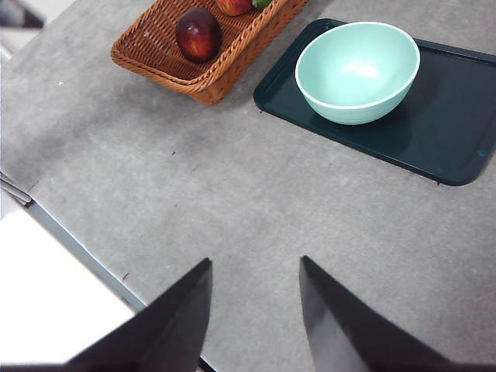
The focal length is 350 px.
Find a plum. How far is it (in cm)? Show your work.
Position in the image: (199, 34)
Endpoints: (178, 45), (218, 25)
Span in pixels = √((218 − 178)² + (45 − 25)²) = 45 px
Physical span ≈ 6.1 cm
Depth = focal length × physical span / span in pixels = 350 × 6.1 / 45 = 47.4 cm
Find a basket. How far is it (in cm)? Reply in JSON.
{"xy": [222, 74], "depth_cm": 41.2}
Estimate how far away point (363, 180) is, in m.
0.353
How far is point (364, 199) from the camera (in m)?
0.342
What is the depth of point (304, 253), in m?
0.332
